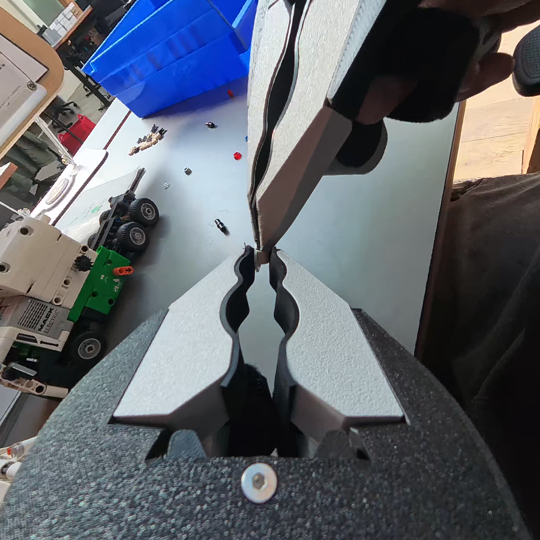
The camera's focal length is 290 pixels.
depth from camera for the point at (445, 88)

It's about 11.0 cm away.

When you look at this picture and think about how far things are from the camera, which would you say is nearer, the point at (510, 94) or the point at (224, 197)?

The point at (224, 197) is nearer the lens.

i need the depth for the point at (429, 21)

It's 9.8 cm away.

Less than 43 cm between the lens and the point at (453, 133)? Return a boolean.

True

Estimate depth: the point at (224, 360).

I'd say 7.6 cm.

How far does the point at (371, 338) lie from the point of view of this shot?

Approximately 8.4 cm.

